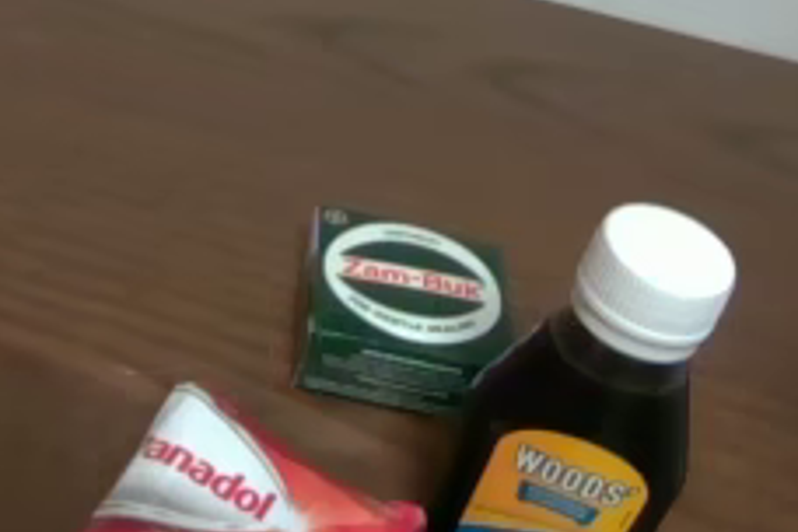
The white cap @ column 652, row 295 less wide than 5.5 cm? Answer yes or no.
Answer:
yes
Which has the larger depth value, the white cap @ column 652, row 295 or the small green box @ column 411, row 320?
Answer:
the small green box
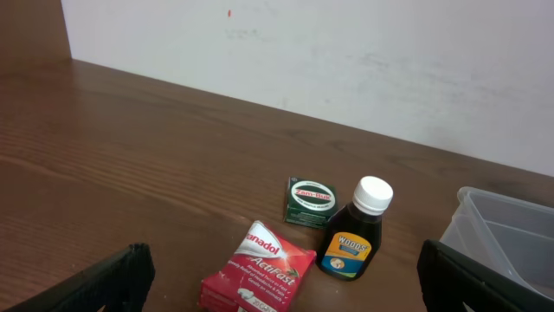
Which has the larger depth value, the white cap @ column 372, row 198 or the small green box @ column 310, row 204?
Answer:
the small green box
